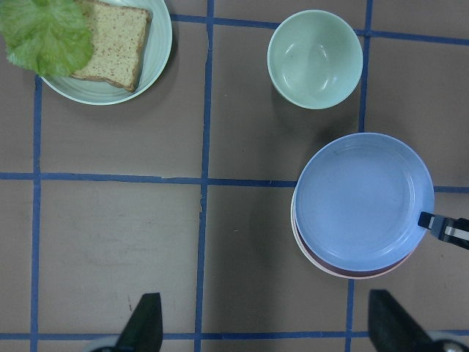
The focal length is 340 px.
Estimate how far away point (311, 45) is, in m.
0.516
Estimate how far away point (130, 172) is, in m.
0.510
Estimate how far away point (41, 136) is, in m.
0.496
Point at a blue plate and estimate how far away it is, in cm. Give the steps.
Position in the image: (365, 187)
Opposite edges: (294, 202), (433, 202)
Size in the image = 433 − 294 = 139 px
Physical size ≈ 20.4 cm
Distance = focal length × physical size ÷ size in the image = 340 × 20.4 ÷ 139 = 49.9 cm
